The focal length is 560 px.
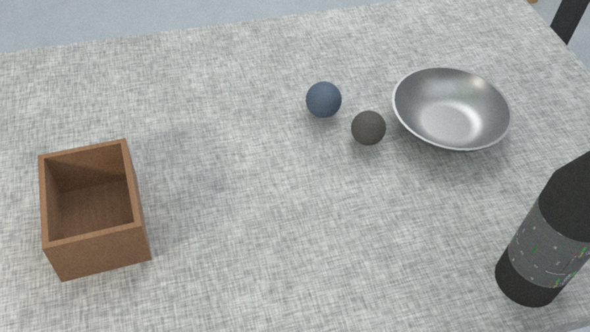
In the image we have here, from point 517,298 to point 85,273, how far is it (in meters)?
0.404

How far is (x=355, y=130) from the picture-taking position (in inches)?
24.74

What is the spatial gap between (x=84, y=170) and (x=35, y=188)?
6.6 centimetres

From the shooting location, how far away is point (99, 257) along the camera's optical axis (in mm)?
514

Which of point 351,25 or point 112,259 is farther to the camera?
point 351,25

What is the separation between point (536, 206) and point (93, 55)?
563 mm

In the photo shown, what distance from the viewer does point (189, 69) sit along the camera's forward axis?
72.2 centimetres

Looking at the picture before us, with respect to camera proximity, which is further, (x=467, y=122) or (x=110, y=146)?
(x=467, y=122)

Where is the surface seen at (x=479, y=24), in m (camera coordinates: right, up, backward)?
(0.264, 0.203, -0.808)

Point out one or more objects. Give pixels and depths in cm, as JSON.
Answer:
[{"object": "ball", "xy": [323, 99], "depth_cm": 64.4}, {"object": "bowl", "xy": [452, 109], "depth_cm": 68.9}, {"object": "bin", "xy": [89, 205], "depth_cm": 57.8}]

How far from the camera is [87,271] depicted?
524 millimetres

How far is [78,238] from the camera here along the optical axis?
0.488 metres

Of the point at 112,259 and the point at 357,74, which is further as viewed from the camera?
the point at 357,74

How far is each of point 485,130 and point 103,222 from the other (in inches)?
17.26

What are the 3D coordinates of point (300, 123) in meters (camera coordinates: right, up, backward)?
(0.007, 0.050, -0.668)

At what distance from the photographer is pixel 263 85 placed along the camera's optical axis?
708 mm

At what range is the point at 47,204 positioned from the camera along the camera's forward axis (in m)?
0.514

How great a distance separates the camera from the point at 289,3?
2047 millimetres
